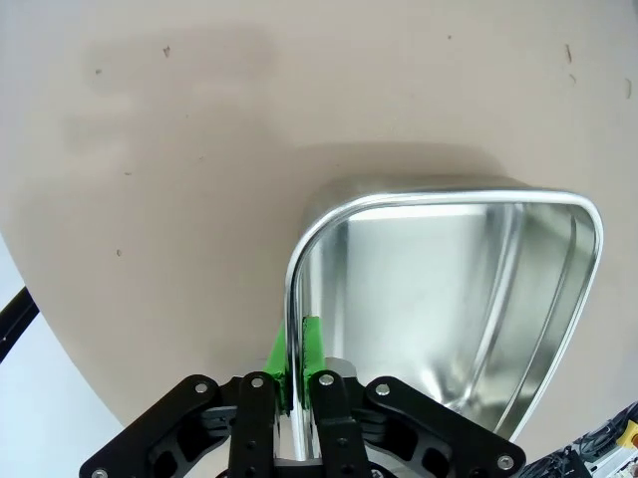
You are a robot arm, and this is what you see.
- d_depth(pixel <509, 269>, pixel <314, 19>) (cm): 5.7
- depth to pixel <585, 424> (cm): 29.8
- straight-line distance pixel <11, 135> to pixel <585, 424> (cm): 56.4
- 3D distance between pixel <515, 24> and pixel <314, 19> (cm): 9.4
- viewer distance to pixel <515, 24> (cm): 12.5
